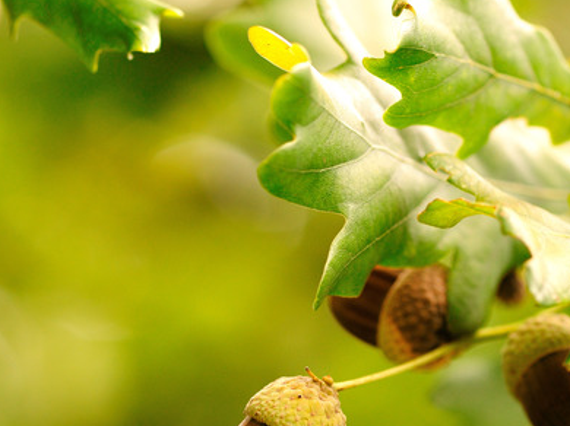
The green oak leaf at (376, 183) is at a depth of 8.0 in.
